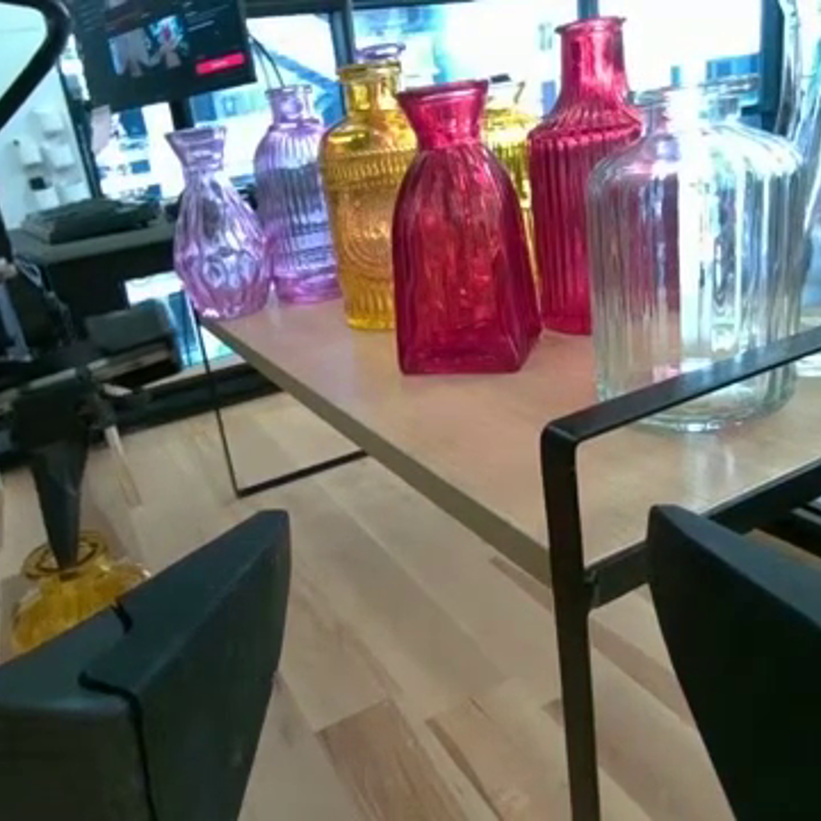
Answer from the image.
Q1. will need to grip the red vase near (x=466, y=309), how wide is it
Use cm.
A1. 5.2 centimeters

Q2. how long is the thing, the red vase near (x=466, y=309)
Use cm.
A2. 11.2 centimeters

Q3. Say the depth of the yellow vase near (x=370, y=144). Use cm.
A3. 35.7 centimeters

Q4. Report the depth value at the red vase near (x=466, y=309). Use cm.
A4. 29.5 centimeters

